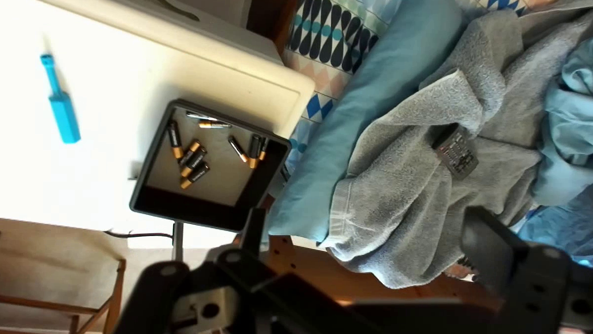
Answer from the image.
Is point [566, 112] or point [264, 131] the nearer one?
Point [264, 131].

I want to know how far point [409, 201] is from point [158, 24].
Around 423 millimetres.

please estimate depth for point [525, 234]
Around 1010 millimetres.

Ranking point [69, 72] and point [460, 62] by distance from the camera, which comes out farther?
Point [460, 62].

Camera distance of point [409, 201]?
Around 564 millimetres.

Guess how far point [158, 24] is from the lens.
Around 414 millimetres.

